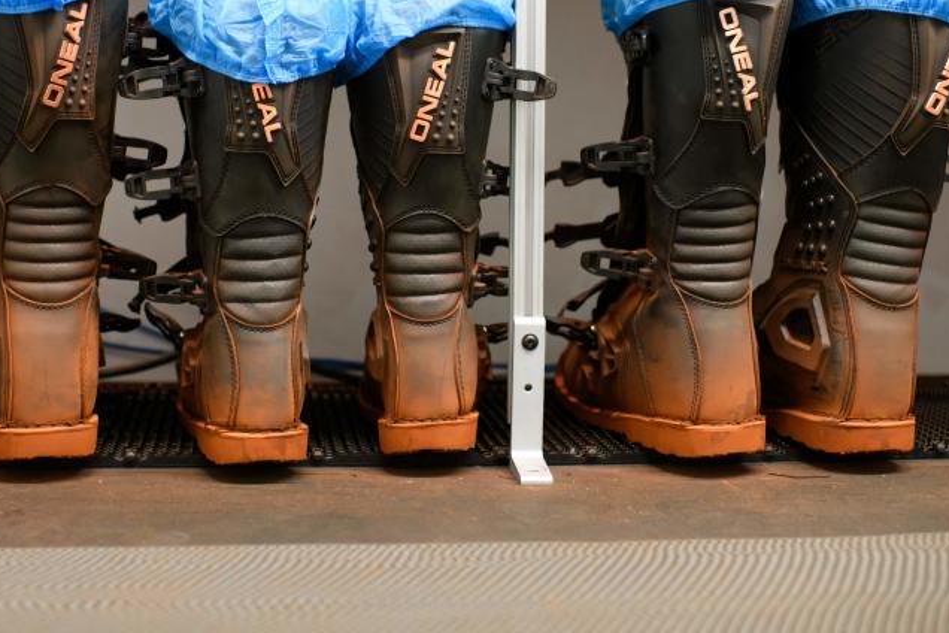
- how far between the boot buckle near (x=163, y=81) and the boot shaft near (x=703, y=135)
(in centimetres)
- My estimate is 39.7 cm.
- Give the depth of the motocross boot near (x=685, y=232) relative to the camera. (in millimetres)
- Looks like 1075 mm.
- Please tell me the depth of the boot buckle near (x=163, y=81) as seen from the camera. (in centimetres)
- Roughly 103.6 cm.
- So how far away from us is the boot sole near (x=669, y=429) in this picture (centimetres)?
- The boot sole near (x=669, y=429) sits about 107.9 cm away.
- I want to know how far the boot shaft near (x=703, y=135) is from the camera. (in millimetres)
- 1058 mm, roughly.
